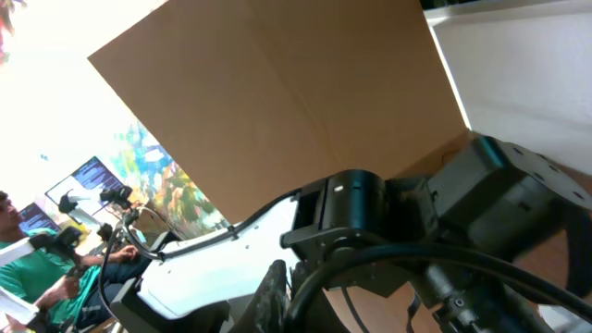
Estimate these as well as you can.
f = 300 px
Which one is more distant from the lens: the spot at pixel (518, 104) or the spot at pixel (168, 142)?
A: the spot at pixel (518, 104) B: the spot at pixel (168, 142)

B: the spot at pixel (168, 142)

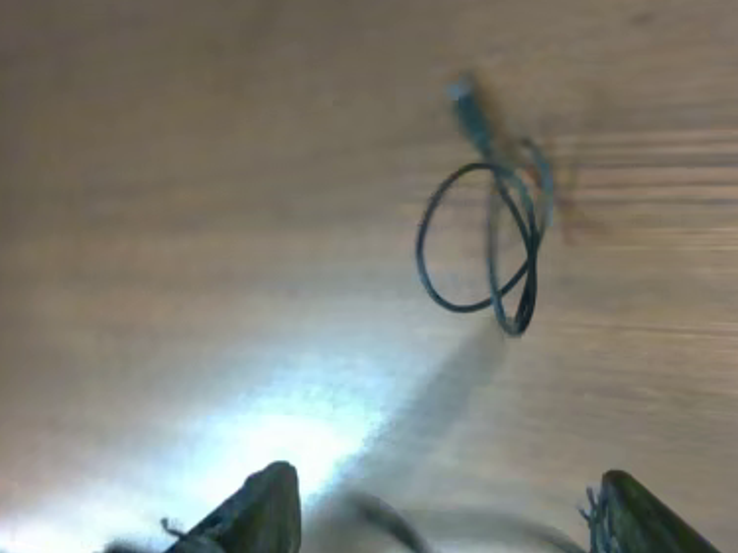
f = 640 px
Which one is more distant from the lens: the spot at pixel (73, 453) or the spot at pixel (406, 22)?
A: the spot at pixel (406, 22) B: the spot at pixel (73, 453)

B: the spot at pixel (73, 453)

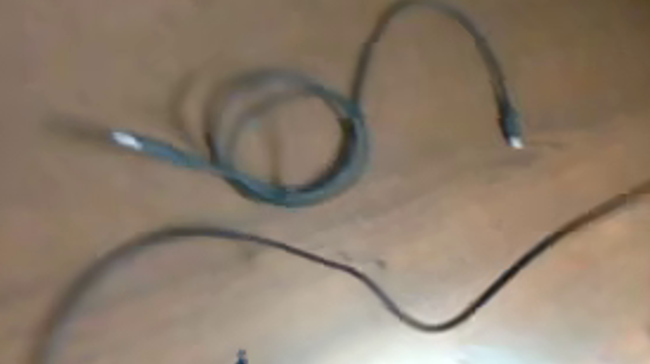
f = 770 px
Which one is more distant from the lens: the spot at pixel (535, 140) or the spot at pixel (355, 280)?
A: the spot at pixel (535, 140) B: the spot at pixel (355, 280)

A: the spot at pixel (535, 140)

